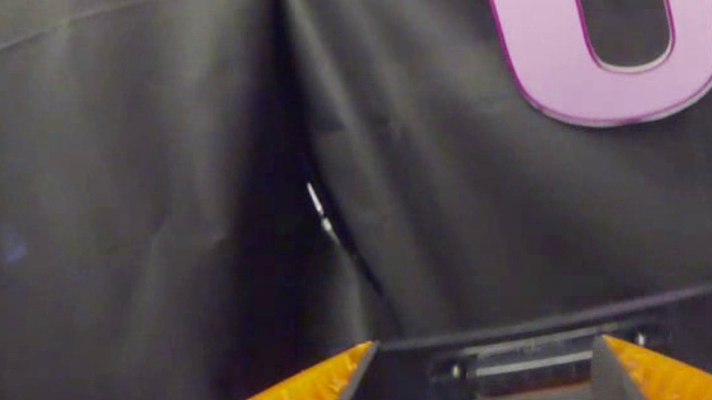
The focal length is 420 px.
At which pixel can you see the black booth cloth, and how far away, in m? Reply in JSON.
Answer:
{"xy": [172, 86], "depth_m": 0.391}

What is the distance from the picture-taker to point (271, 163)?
1.501 feet

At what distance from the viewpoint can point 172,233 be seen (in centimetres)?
37.8

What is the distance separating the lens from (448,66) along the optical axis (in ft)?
1.573

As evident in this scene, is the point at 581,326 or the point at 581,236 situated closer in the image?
the point at 581,326

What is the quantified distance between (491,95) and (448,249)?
0.240 m

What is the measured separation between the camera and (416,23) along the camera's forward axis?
1.527 ft

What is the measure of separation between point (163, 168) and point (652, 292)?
64.1cm

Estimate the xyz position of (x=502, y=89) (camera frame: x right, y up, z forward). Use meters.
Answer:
(0.172, 0.156, 0.470)

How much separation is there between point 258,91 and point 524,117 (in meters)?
0.316

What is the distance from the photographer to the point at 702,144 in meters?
0.378

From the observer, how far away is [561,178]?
1.582ft

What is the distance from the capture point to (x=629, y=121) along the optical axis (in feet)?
1.350

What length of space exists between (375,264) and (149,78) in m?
0.365

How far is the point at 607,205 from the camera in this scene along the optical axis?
0.468 metres

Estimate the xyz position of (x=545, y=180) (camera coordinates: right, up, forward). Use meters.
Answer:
(0.238, 0.028, 0.492)

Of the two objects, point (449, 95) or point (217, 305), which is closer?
point (217, 305)

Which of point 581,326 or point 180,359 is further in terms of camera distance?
point 180,359
